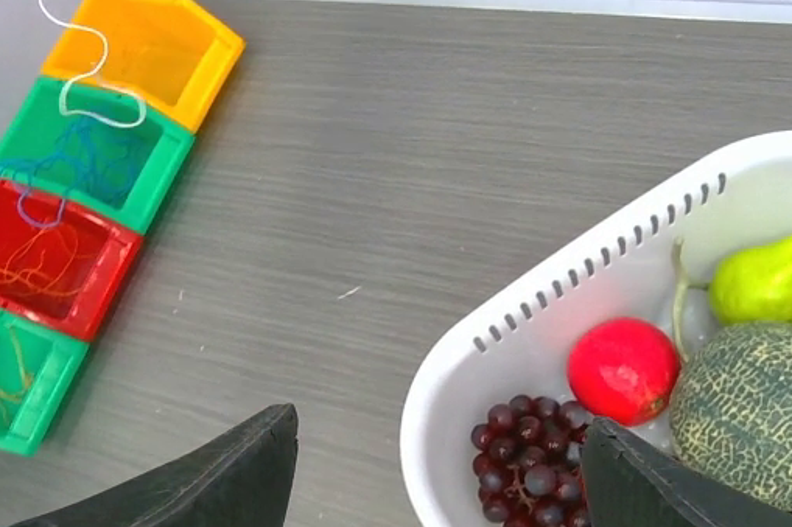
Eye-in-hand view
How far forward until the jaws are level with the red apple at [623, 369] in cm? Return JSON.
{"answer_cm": 17.8}
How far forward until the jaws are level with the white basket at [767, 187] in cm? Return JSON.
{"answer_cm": 24.0}
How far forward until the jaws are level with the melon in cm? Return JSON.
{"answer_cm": 11.5}
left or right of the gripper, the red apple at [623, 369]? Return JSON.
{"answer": "right"}
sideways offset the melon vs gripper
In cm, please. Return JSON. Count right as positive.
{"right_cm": 18.5}
